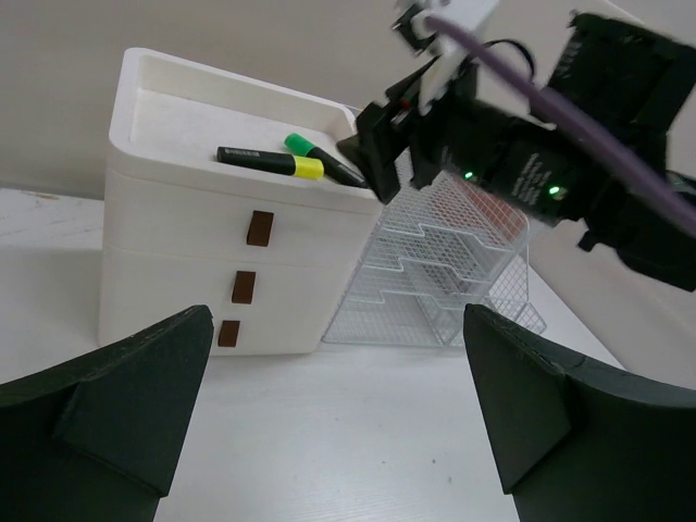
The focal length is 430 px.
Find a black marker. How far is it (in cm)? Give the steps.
Pixel: (337, 171)
Opposite edges: (287, 137), (362, 187)
Span in pixels = sqrt((362 - 287)^2 + (187 - 137)^2) = 90 px
Physical span ≈ 10.3 cm
Distance from the camera = focal length * physical span / span in pixels = 430 * 10.3 / 90 = 49.2 cm
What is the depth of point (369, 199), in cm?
43.6
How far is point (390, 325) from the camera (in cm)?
70.3
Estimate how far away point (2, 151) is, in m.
0.62
